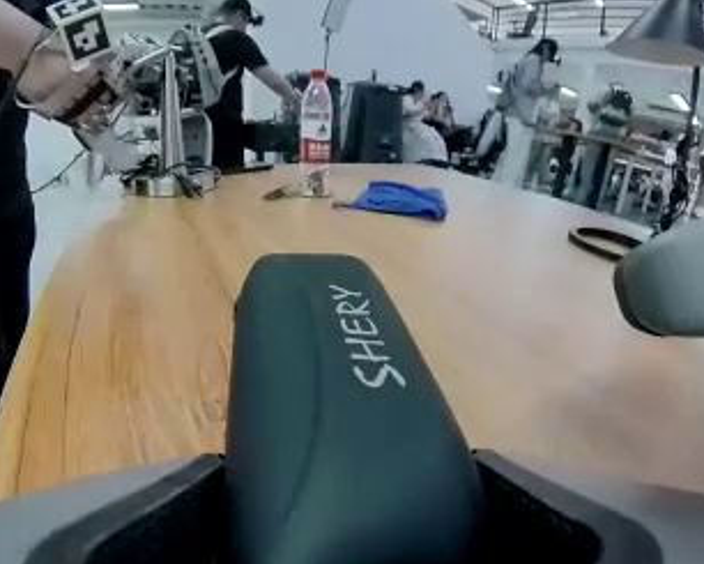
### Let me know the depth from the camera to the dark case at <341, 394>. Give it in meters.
0.098 m or so.

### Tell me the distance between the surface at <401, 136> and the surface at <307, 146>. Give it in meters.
Close to 3.511 m.

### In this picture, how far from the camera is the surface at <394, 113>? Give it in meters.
It's 3.676 m away.

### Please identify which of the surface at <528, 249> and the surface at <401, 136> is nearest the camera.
It looks like the surface at <528, 249> is nearer.

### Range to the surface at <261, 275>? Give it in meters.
Close to 0.139 m.

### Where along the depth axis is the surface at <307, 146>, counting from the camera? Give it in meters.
Roughly 0.691 m from the viewpoint.

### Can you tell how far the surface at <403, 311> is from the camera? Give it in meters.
I'd say 0.247 m.

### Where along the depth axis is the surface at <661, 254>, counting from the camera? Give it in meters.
The depth is 0.071 m.

